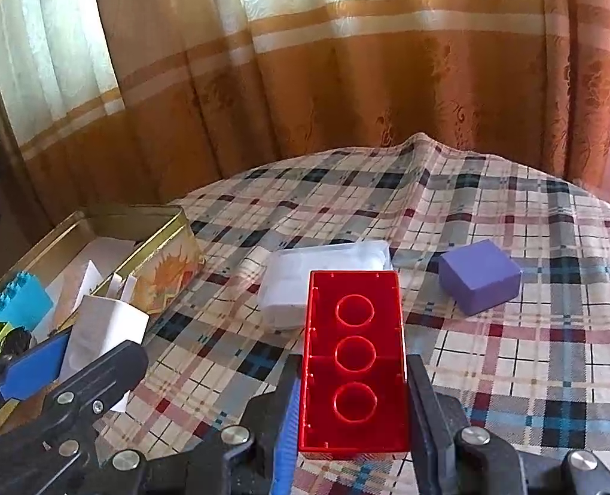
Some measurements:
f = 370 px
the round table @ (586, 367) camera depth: 133 mm.
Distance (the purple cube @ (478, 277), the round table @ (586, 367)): 79 mm.
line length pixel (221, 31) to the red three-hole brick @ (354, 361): 702 mm.
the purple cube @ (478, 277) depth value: 187 mm.
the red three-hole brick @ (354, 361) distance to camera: 110 mm.
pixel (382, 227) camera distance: 286 mm.
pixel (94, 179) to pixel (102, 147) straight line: 137 mm.
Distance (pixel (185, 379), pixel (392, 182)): 247 mm.
